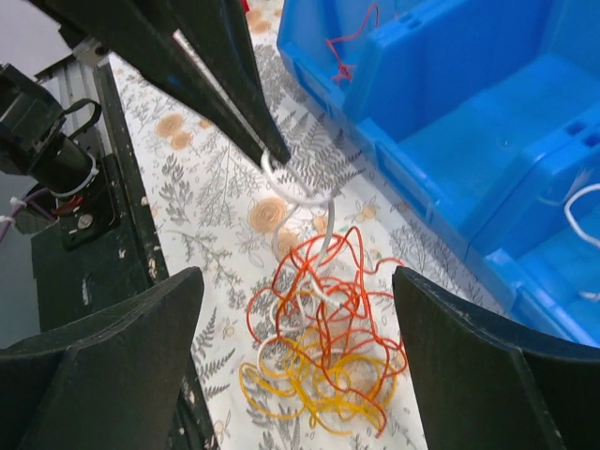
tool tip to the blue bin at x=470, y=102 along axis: 24.8 cm
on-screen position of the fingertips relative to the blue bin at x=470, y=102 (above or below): below
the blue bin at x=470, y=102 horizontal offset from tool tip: right by 16.8 cm
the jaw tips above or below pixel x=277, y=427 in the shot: above
